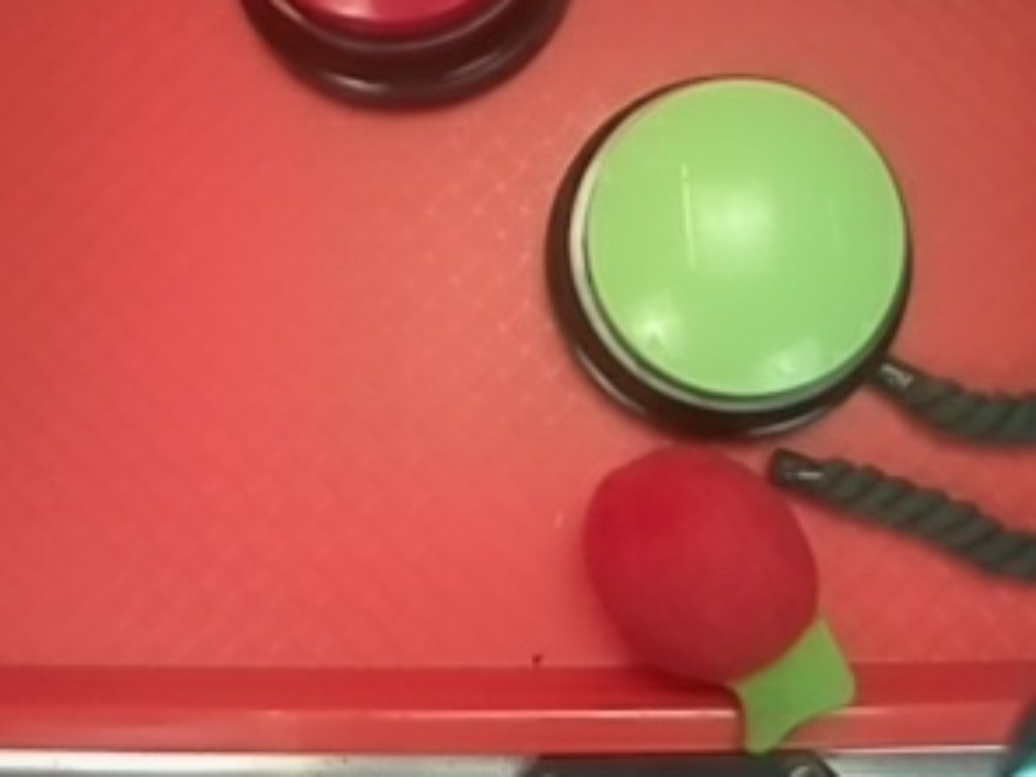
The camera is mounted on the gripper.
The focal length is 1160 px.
the pale green button at (743, 225) grasp width (m):
0.073
